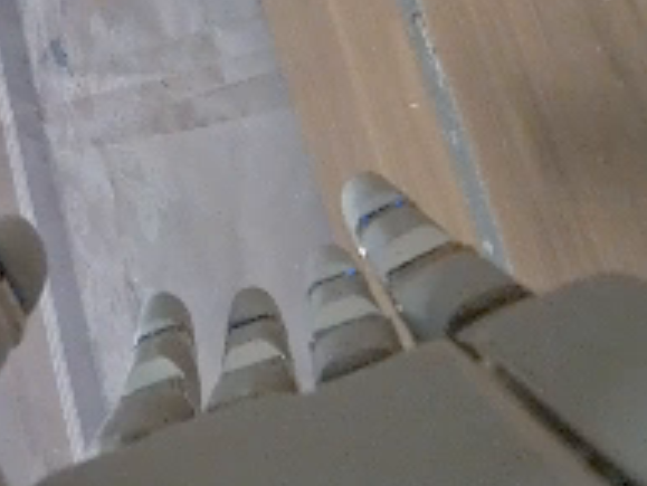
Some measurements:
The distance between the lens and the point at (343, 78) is 15.9 in.
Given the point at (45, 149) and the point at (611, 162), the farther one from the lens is the point at (45, 149).
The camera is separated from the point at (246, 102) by 21.2 in.
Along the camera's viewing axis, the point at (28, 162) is 19.6 in out.
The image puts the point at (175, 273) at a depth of 20.1 in.
